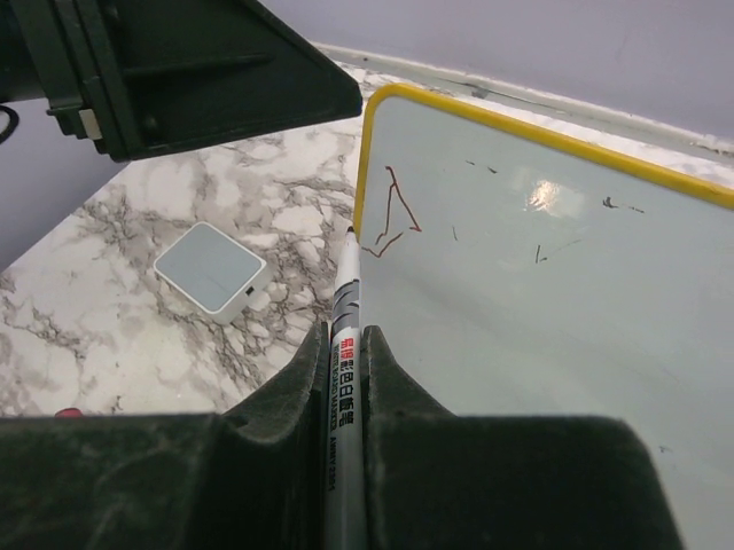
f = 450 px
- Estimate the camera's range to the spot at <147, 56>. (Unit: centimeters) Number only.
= 13.4
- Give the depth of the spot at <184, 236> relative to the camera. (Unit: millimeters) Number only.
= 450
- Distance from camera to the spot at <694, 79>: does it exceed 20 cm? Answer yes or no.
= yes
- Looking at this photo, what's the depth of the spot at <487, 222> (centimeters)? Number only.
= 22.3
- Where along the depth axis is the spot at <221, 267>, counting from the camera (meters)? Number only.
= 0.421
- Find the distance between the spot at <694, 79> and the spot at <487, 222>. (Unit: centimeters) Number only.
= 35.9
